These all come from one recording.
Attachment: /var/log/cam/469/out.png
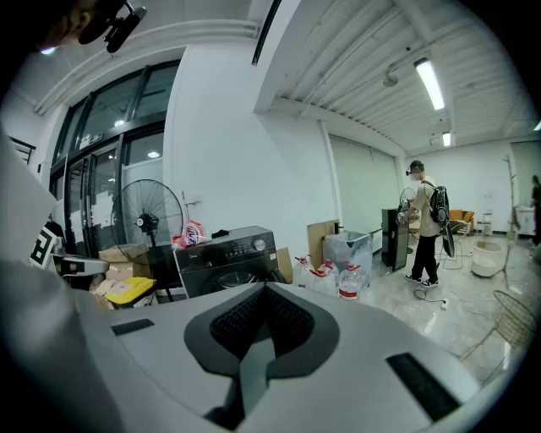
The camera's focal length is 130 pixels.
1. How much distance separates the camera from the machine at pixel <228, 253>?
about 0.69 m
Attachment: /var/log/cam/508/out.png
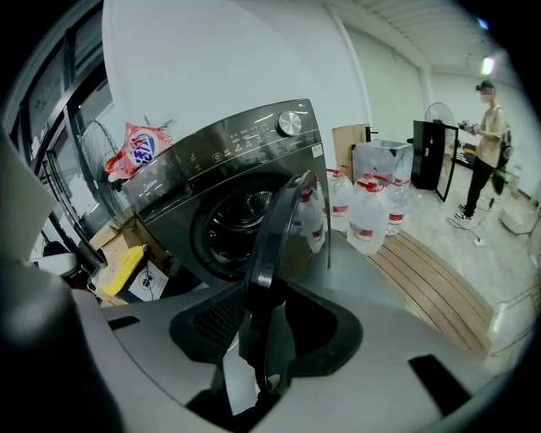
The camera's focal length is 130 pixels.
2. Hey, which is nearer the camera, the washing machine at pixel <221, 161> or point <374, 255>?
the washing machine at pixel <221, 161>
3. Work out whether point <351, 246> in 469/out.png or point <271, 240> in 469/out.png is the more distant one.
point <351, 246> in 469/out.png
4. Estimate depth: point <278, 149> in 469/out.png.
about 1.61 m
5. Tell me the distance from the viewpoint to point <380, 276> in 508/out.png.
about 0.60 m
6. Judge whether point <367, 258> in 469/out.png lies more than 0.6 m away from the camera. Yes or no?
yes
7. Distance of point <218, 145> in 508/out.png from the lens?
about 0.26 m
